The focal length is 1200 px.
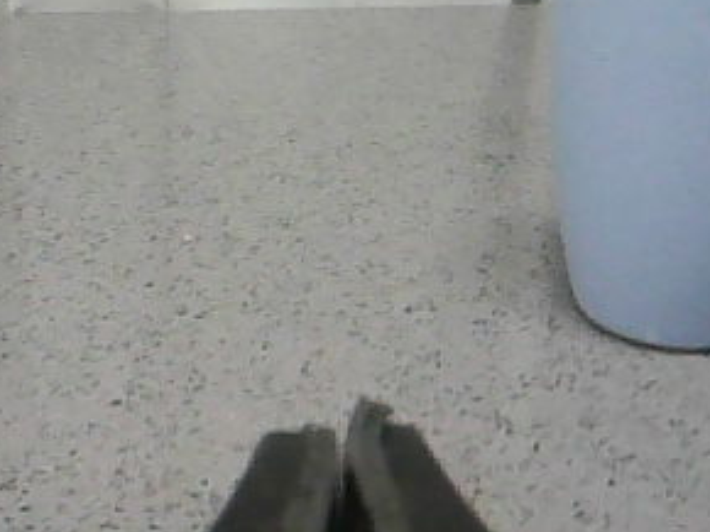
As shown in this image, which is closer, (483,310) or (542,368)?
(542,368)

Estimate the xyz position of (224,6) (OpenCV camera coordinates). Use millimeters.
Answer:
(-71, -141, 652)

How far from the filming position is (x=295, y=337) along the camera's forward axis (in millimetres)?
327

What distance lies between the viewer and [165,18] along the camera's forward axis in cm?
64.2

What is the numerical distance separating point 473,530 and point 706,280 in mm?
230

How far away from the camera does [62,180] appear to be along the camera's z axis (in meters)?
0.430

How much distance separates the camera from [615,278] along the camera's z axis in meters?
0.317

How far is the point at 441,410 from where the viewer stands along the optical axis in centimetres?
29.4

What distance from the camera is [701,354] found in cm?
32.0

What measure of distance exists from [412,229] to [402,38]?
0.769 feet

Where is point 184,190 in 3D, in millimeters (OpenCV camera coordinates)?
(-60, -27, 422)

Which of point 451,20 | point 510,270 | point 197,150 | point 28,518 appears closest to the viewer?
point 28,518

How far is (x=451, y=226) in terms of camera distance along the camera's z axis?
0.394 m

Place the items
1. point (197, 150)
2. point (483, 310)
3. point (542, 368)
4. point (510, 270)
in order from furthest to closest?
point (197, 150)
point (510, 270)
point (483, 310)
point (542, 368)

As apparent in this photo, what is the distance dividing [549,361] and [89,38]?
372 millimetres

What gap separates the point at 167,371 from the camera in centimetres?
31.0

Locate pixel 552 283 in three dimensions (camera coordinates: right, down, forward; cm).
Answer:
(5.8, 0.5, 35.7)

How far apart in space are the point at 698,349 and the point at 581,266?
3.7 cm

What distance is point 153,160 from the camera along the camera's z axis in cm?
45.0

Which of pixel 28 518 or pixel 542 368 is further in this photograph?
pixel 542 368

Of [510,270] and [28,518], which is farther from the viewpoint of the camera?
[510,270]

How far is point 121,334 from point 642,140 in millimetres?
146
